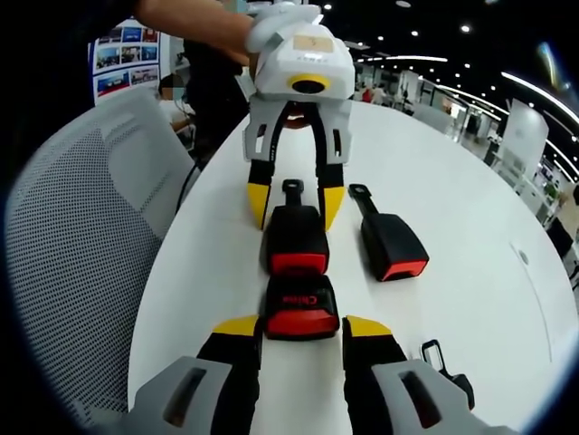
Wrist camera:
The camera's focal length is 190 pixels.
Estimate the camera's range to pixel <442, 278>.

16 cm

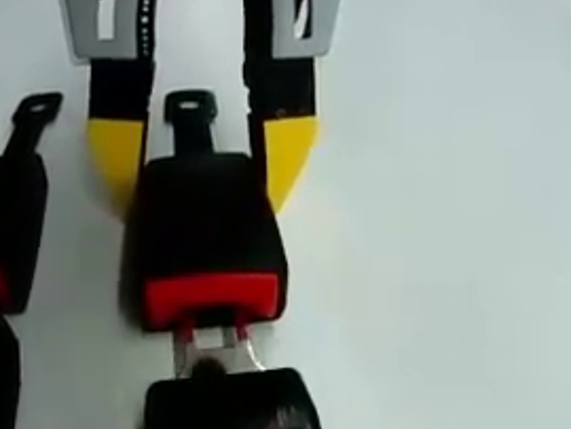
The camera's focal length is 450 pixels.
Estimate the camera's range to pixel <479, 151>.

27 cm

